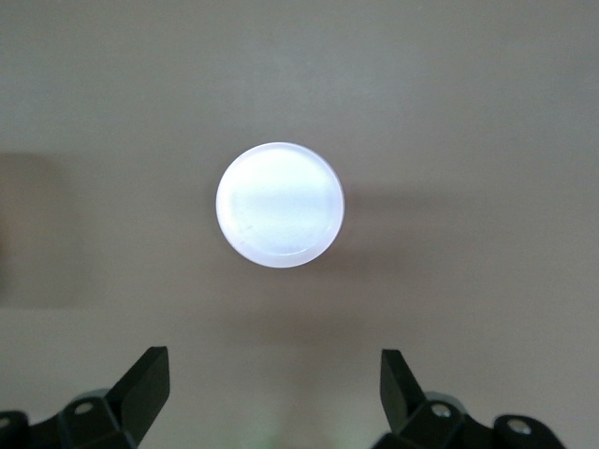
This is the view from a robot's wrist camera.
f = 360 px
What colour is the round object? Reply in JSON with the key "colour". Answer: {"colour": "white"}
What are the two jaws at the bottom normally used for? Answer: Gripping objects
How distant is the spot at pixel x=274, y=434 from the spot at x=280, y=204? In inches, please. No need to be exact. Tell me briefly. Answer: Roughly 16 inches in a straight line.
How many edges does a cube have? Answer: 12 edges
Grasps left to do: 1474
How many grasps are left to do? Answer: 1474 grasps
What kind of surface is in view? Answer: It is a plain, smooth greyish-beige surface.
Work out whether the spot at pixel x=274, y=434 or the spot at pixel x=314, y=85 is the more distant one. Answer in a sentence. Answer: The spot at pixel x=274, y=434 lies farther out.
